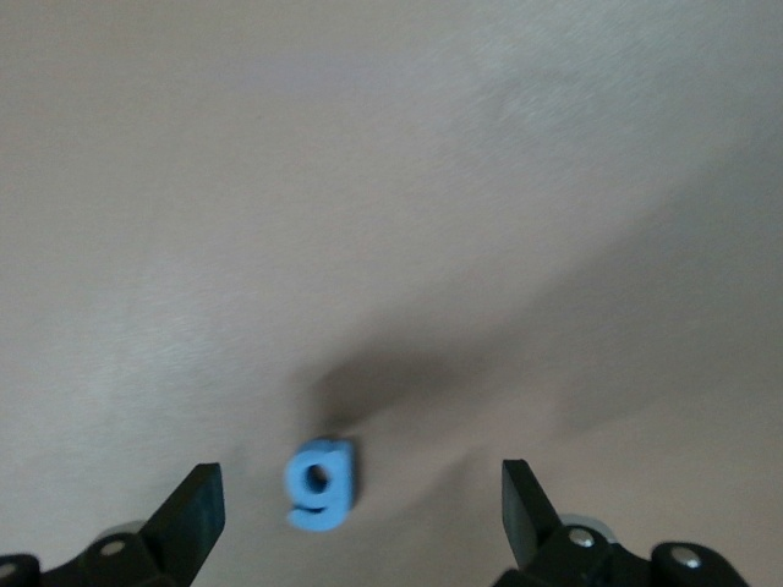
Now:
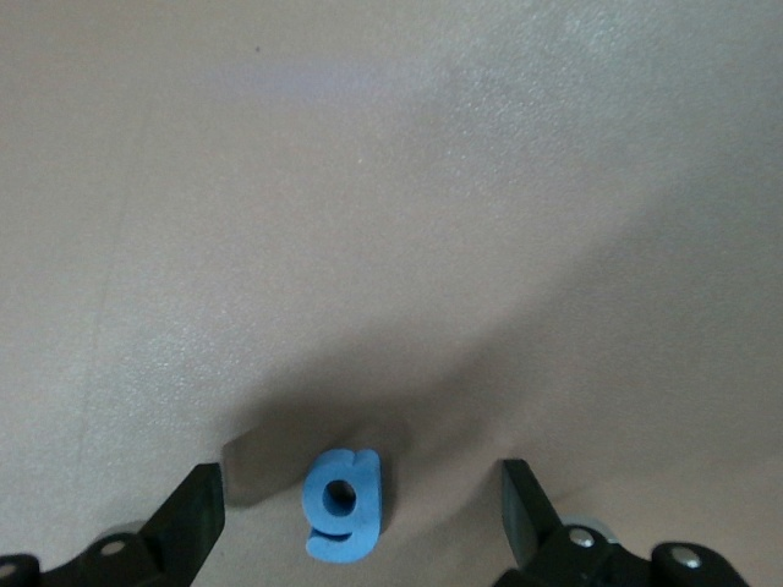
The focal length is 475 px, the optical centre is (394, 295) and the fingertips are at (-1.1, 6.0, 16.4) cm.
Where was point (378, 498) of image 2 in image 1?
[351, 478]
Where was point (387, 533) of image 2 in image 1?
[357, 508]
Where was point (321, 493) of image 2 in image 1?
[303, 475]
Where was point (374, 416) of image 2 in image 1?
[362, 410]
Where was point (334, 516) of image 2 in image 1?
[313, 493]
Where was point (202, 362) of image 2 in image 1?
[214, 364]
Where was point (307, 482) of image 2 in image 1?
[291, 465]
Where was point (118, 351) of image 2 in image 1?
[142, 354]
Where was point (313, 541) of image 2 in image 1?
[294, 513]
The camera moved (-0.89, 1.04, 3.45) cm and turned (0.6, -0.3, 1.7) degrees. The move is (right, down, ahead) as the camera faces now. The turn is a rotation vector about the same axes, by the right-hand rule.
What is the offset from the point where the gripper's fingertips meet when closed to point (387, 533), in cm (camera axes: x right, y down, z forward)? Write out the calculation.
In image 1: (357, 508)
Lens distortion: small
With the camera's turn undone = (357, 508) rotated by (-0.6, 0.3, -1.7) degrees = (366, 515)
Parallax in x = 366 − 387 = -21 px
Pixels from centre = 366 − 394 = -28 px
Depth = (focal length × move right − pixels from centre × move ahead) ÷ parallax = (475 × (-0.89) − (-28) × 3.45) ÷ (-21) = (-422.75 − (-96.6)) ÷ (-21) = -326.15 ÷ (-21) = 15.5 cm
Right of the camera = (x − centre x) × depth ÷ focal length = (387 − 394) × 15.5 ÷ 475 = -0.2 cm
Down from the camera = (y − centre y) × depth ÷ focal length = (533 − 295) × 15.5 ÷ 475 = 7.8 cm
From the fingertips = (right, down, depth) − fingertips = (-0.2, 7.8, 15.5) − (-1.1, 6.0, 16.4) = (0.9, 1.8, -0.9) cm
Between the fingers? maybe
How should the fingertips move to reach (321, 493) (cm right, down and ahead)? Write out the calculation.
In image 1: (303, 475)
Lens distortion: small
With the camera's turn undone = (303, 475) rotated by (-0.6, 0.3, -1.7) degrees = (311, 483)
Parallax in x = 311 − 321 = -10 px
Pixels from centre = 311 − 394 = -83 px
Depth = (focal length × move right − pixels from centre × move ahead) ÷ parallax = (475 × (-0.89) − (-83) × 3.45) ÷ (-10) = (-422.75 − (-286.35)) ÷ (-10) = -136.4 ÷ (-10) = 13.6 cm
Right of the camera = (x − centre x) × depth ÷ focal length = (321 − 394) × 13.6 ÷ 475 = -2.1 cm
Down from the camera = (y − centre y) × depth ÷ focal length = (493 − 295) × 13.6 ÷ 475 = 5.7 cm
From the fingertips = (right, down, depth) − fingertips = (-2.1, 5.7, 13.6) − (-1.1, 6.0, 16.4) = (-1.0, -0.3, -2.8) cm
Between the fingers? maybe
